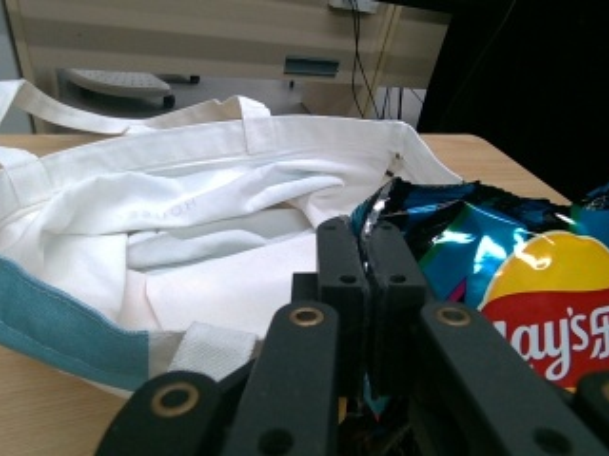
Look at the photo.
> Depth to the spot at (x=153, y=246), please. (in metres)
approximately 0.304 metres
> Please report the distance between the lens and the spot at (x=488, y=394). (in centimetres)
approximately 5.4 centimetres
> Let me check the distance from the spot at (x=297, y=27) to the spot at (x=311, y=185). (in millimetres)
approximately 1230 millimetres
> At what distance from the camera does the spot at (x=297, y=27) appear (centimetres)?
approximately 139.5 centimetres
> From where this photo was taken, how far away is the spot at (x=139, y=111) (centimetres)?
approximately 172.7 centimetres
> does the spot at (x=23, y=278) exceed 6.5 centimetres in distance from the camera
yes
